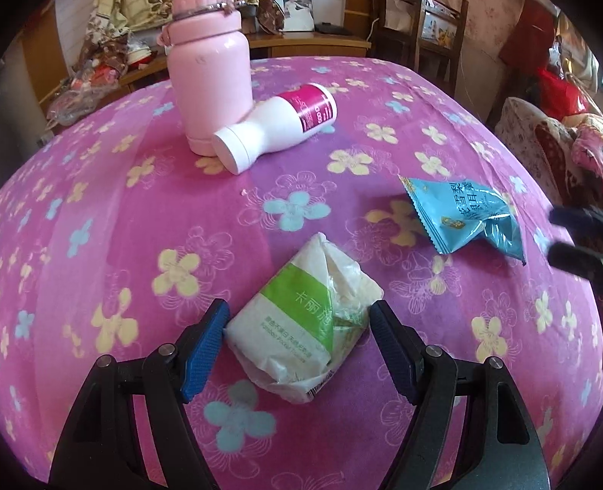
Input: Out of the upright pink flask at pixel (x=210, y=77) and the spot at (x=227, y=370), which one is the farther away?
Output: the upright pink flask at pixel (x=210, y=77)
Input: Tell me the distance from the viewpoint to the spot at (x=257, y=376). (in m)
Output: approx. 0.092 m
Input: What distance is the spot at (x=287, y=272) from the camera at (m)?
Output: approx. 0.119 m
Input: Please tell me the depth of the tissue pack at pixel (x=303, y=321) as seen from the camera. (in m)
Output: approx. 0.101 m
Input: What's the camera's distance to the white bottle at pixel (x=276, y=127) (m)?
Output: approx. 0.167 m
Input: I want the depth gap: how far behind the spot at (x=207, y=250) is the spot at (x=294, y=145) (m)?
Output: approx. 0.049 m
Input: Work out how far the spot at (x=166, y=244) is from the camera's viewpoint. (in m)
Output: approx. 0.145 m
Input: Range to the spot at (x=464, y=277) (m)?
Output: approx. 0.137 m
